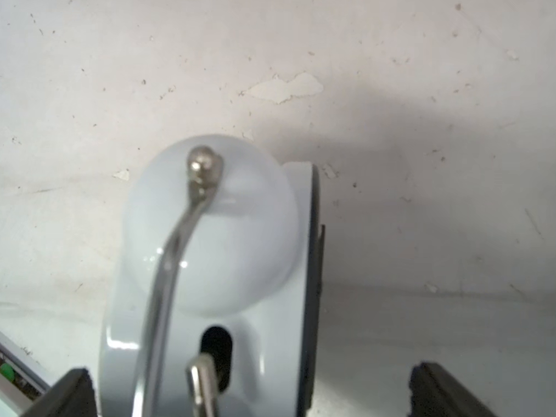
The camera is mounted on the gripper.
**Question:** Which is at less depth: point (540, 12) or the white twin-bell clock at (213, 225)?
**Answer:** the white twin-bell clock at (213, 225)

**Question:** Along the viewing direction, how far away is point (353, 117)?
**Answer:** 15.9cm

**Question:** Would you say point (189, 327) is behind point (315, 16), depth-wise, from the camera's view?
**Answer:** no

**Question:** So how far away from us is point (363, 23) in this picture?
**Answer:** 15.9cm

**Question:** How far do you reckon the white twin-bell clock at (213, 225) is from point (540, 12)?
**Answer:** 15.7cm

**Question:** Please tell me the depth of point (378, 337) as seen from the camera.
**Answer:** 15.5cm

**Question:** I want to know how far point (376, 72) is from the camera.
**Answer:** 15.8cm

